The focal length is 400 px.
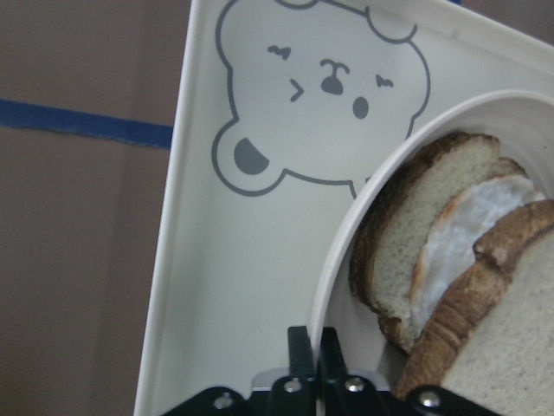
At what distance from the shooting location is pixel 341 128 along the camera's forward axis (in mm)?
201

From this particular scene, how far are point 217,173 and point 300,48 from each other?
7.2cm

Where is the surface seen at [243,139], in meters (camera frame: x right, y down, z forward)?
(-0.016, -0.032, 0.183)

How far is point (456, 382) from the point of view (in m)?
0.178

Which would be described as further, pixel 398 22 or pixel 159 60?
pixel 398 22

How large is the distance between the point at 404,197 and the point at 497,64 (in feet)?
0.380

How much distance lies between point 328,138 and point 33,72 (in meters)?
0.128

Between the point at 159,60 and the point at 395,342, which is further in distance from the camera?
the point at 395,342

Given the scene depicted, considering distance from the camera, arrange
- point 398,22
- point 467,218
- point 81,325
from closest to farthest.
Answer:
1. point 81,325
2. point 467,218
3. point 398,22

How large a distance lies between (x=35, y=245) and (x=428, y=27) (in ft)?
0.710

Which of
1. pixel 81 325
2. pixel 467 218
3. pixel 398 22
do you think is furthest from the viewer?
pixel 398 22

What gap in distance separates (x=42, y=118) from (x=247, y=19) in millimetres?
95

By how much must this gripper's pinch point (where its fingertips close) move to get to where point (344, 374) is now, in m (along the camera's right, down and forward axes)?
(0.007, -0.008, -0.041)

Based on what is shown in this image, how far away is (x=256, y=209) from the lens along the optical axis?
18.8 cm

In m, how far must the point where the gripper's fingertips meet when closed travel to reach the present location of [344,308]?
0.051

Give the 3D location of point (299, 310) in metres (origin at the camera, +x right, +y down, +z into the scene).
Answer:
(0.010, 0.050, 0.199)

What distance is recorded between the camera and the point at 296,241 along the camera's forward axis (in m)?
0.196

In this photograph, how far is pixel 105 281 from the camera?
0.167 meters

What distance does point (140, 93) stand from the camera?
0.168m

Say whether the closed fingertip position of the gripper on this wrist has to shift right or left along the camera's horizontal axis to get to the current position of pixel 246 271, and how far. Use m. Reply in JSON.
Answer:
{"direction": "left", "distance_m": 0.028}

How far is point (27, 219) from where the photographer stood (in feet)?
0.511

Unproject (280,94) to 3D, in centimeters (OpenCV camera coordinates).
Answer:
(0.0, -5.4, 18.8)

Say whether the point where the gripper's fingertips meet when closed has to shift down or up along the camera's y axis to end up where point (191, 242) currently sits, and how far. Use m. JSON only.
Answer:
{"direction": "up", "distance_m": 0.043}

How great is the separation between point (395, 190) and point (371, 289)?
0.049 metres

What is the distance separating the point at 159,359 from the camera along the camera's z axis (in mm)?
175

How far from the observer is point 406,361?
0.634ft

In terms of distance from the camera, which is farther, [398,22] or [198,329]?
[398,22]
